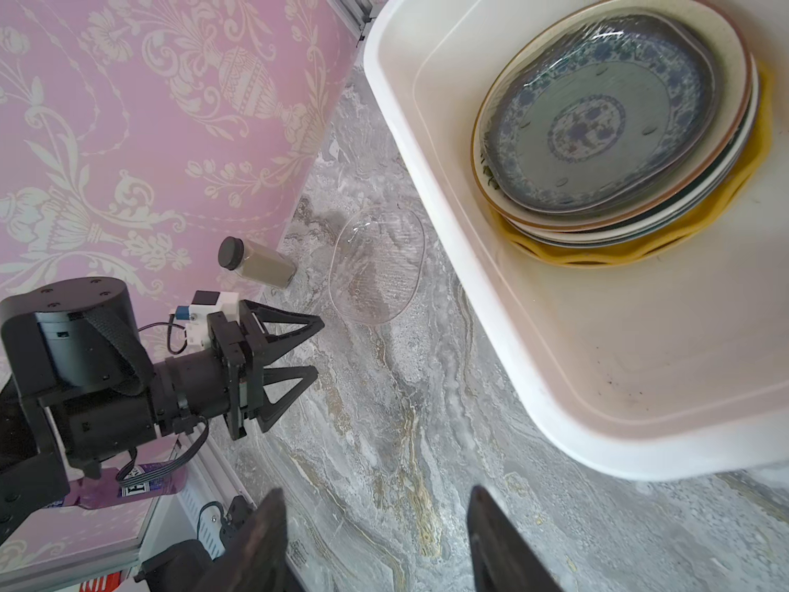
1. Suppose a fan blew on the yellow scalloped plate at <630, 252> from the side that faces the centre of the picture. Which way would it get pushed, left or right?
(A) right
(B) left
A
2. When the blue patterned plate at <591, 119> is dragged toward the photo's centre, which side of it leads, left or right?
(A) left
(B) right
A
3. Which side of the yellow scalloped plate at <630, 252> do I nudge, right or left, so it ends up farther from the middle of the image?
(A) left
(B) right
A
